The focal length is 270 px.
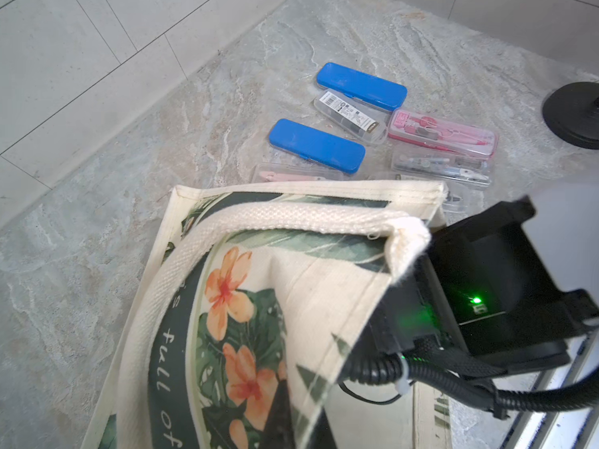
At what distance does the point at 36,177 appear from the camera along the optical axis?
46.5cm

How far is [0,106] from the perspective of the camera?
39.5cm

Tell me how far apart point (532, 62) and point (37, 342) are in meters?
0.876

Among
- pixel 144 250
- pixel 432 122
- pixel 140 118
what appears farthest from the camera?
pixel 140 118

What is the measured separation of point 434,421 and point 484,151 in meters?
0.348

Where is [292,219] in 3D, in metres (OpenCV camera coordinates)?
(-0.003, -0.002, 0.120)

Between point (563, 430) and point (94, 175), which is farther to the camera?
point (94, 175)

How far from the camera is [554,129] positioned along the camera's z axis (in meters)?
0.413

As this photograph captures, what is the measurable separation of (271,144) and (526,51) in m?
0.482

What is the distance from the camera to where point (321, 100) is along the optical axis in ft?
1.541

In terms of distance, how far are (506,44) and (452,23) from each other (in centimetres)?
10.5

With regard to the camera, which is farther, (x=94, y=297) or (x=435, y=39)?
(x=435, y=39)

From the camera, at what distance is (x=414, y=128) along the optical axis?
433 mm

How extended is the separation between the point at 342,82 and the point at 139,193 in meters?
0.391

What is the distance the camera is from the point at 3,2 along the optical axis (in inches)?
13.88

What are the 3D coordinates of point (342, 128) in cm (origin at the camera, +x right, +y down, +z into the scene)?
(7.2, -15.0, 45.7)

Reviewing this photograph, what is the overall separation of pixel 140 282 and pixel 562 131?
65.2 cm

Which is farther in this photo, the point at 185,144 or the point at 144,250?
the point at 185,144

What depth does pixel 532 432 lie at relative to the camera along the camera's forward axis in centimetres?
27.1

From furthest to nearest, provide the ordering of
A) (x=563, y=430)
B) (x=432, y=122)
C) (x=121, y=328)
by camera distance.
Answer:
(x=432, y=122)
(x=121, y=328)
(x=563, y=430)

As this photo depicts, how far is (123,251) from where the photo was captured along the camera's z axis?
1.326 feet

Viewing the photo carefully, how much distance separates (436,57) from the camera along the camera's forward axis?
504 mm

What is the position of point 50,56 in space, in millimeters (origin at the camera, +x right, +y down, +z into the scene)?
(-370, -234, 407)
